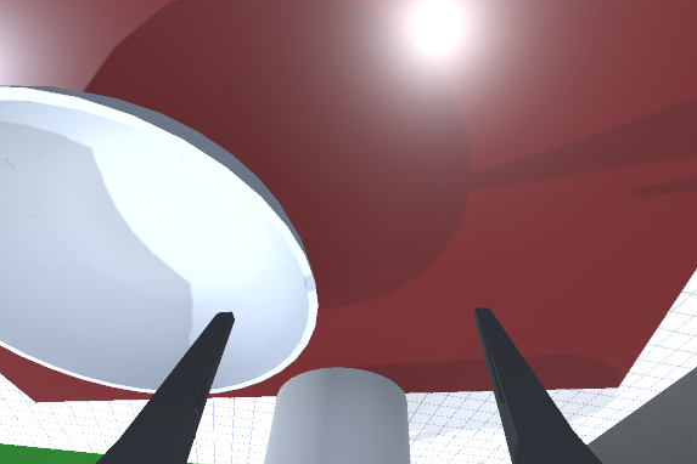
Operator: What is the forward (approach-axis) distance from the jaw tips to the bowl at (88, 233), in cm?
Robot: 4.9 cm
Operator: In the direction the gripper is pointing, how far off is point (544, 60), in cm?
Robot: 4.8 cm
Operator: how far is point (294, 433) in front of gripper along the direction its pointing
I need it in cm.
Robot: 2.1 cm
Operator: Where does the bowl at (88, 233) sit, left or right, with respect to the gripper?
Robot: Left
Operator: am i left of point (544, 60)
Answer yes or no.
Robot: Yes
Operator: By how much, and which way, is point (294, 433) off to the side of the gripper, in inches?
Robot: Left by 1.5 in
